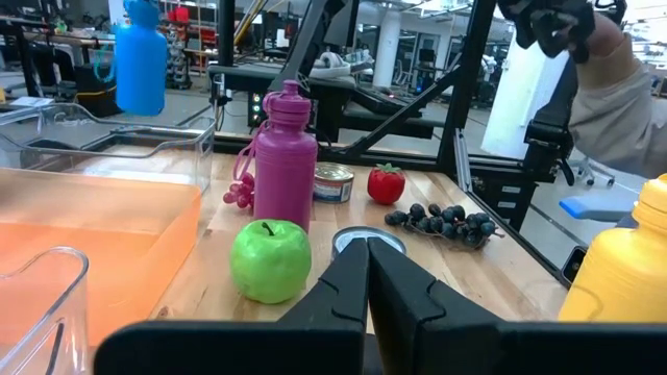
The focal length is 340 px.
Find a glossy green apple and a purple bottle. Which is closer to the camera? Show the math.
Glossy green apple: at (269, 256), depth ≈ 29.8 cm
Purple bottle: at (283, 145), depth ≈ 38.3 cm
Compare the depths: 29.8 < 38.3
Closer: glossy green apple
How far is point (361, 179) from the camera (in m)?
0.688
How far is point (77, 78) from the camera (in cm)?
413.4
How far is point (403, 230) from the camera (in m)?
0.500
